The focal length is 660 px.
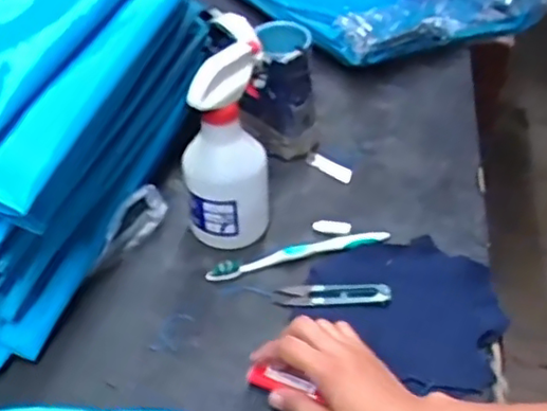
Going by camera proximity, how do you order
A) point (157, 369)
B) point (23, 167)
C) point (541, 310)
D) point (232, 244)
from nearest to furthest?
point (23, 167) < point (157, 369) < point (232, 244) < point (541, 310)

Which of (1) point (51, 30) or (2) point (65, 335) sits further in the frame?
(2) point (65, 335)

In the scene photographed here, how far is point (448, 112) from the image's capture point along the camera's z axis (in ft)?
2.722

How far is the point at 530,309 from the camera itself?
157.3 cm

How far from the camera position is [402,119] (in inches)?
31.70

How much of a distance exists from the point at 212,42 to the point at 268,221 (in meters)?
0.227

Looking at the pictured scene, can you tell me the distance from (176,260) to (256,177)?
0.115 metres

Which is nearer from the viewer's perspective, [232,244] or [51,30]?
[51,30]

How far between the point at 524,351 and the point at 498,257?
0.237 metres

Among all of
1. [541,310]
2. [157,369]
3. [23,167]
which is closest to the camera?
[23,167]

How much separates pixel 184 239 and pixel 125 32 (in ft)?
0.684

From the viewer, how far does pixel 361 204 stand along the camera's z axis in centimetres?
69.1

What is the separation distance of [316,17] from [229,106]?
1.289 ft

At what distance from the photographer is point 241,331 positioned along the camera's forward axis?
582 millimetres

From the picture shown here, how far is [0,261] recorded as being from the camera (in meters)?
0.509

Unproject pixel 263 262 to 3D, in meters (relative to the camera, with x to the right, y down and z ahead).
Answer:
(-0.009, 0.053, 0.626)

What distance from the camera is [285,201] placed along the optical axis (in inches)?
27.57

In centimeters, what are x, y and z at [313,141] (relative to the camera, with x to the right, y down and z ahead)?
(4.6, -7.4, 75.5)

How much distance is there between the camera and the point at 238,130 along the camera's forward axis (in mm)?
606

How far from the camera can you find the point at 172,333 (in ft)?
1.907

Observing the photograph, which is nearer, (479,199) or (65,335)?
(65,335)

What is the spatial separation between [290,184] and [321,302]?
16.4cm

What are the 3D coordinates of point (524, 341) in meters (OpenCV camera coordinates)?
(0.590, 0.319, 1.547)
